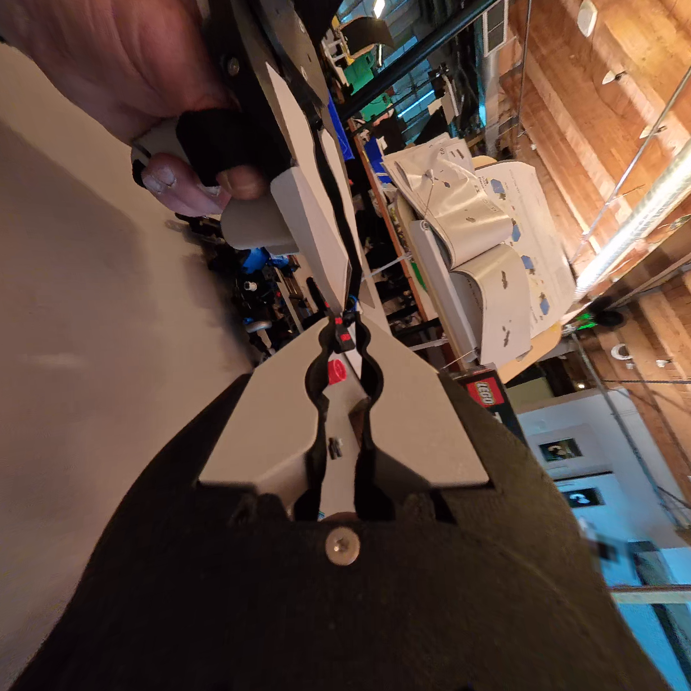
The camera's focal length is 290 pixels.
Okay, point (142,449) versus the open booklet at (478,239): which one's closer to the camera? Point (142,449).
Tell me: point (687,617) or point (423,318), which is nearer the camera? Point (423,318).
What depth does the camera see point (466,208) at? About 0.422 m.
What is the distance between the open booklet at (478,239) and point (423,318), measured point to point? About 1.454 m.
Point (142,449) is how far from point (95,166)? About 0.200 m.
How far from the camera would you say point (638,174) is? About 3.466 m.
